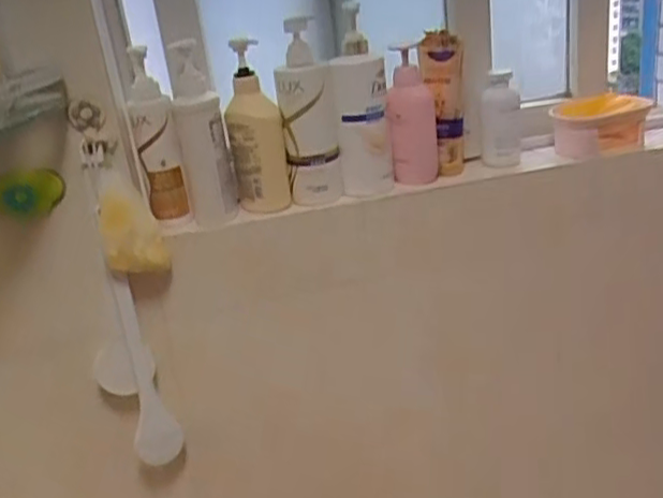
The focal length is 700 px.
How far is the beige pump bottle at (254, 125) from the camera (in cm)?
88.9
